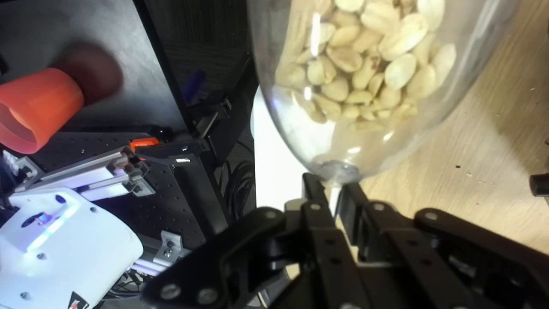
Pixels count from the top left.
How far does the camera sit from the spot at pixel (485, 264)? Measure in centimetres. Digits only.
10.2
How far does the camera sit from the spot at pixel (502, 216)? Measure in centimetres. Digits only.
37.6
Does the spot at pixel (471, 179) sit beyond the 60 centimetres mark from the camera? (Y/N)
N
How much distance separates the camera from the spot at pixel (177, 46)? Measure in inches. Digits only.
48.9
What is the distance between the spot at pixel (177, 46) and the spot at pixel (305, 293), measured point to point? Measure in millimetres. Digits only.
1311
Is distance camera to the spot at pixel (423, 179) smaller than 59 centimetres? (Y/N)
Y
